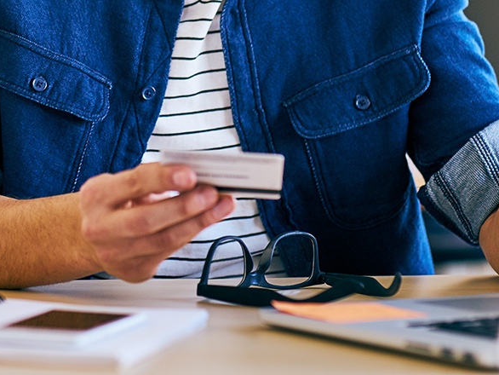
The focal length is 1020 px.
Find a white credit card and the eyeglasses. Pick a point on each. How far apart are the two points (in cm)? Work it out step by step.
White credit card: at (234, 171), depth: about 68.1 cm
Eyeglasses: at (269, 288), depth: about 93.6 cm
Offset across the image: about 12.2 cm
Depth offset = 93.6 - 68.1 = 25.5 cm
Distance = sqrt(offset across the image^2 + depth offset^2) = sqrt(12.2^2 + 25.5^2) = 28.3 cm
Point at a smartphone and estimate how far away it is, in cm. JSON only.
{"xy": [66, 329], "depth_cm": 64.4}
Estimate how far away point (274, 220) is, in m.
1.233
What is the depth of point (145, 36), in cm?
121.7
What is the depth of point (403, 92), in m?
1.216
